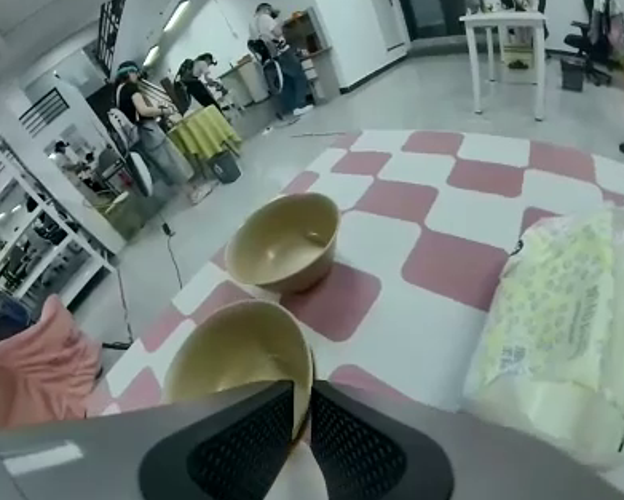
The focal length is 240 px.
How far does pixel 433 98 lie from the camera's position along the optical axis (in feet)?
7.06

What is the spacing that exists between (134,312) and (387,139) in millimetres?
1980

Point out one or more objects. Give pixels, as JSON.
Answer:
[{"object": "pale green soft pack", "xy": [580, 329]}]

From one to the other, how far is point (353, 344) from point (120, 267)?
9.570 ft

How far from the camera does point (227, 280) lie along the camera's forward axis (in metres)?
0.28

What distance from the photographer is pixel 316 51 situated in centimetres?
276.1

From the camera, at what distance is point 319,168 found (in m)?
0.38

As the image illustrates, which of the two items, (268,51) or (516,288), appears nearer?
(516,288)

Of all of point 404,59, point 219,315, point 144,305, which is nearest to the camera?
point 219,315

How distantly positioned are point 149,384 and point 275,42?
3.63 meters

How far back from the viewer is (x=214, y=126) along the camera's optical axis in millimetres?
2325

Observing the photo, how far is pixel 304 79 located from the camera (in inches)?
115.68

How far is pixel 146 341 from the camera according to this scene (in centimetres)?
25.4

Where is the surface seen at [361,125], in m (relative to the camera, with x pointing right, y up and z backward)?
(0.486, 1.216, -2.205)

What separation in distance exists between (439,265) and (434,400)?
107mm

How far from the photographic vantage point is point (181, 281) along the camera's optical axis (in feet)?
5.13

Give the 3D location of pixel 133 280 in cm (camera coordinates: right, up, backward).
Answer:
(-163.4, -26.2, -187.3)

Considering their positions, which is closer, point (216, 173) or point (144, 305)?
point (144, 305)
